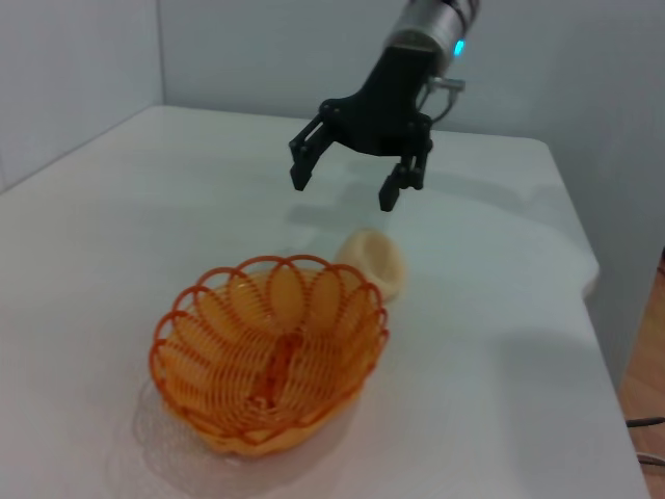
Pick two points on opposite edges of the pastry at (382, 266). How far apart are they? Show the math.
Real size: about 5.7 cm
Edge pixels: (348, 238), (403, 284)
Size in pixels = sqrt((403 - 348)^2 + (284 - 238)^2) = 72 px
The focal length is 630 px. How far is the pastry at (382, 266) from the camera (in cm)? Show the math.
Distance from the camera = focal length * real size / size in pixels = 630 * 5.7 / 72 = 49.9 cm
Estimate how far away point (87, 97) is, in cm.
76.6
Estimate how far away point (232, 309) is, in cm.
43.2
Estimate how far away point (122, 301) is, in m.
0.48
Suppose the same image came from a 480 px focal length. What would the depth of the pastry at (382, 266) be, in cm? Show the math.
Distance from the camera = focal length * real size / size in pixels = 480 * 5.7 / 72 = 38.0 cm
